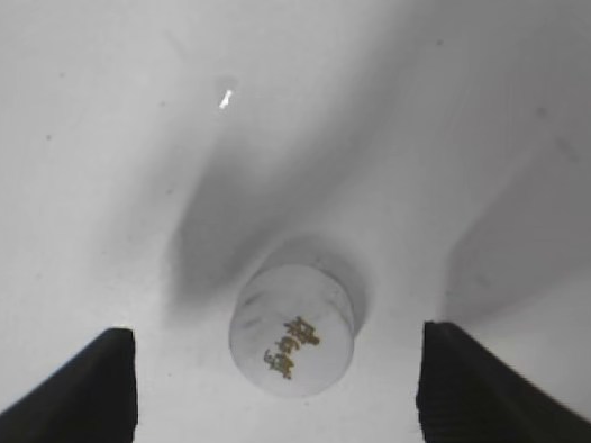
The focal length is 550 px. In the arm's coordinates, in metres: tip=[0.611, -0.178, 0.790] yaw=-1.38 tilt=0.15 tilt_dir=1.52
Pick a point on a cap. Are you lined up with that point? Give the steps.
Cap: at (291, 330)
Where the gripper would land: (282, 352)
Gap right in the image ≈ 0.002 m
Gap up in the image ≈ 0.006 m
Image right, in the arm's axes = (cos(yaw), sin(yaw)) = (cos(-1.38), sin(-1.38)) = (0.190, -0.982)
Image up, in the arm's axes = (-sin(yaw), cos(yaw)) = (0.982, 0.190)
Move = gap right · image right + gap up · image up = 0.002 · (0.190, -0.982) + 0.006 · (0.982, 0.190) = (0.006, -0.001) m
New position = tip + move = (0.611, -0.178) + (0.006, -0.001) = (0.617, -0.179) m
Length of the move = √(0.006² + (-0.001)²) = 0.006 m
Lined up (within 0.02 m)? 0.006 < 0.02, so yes
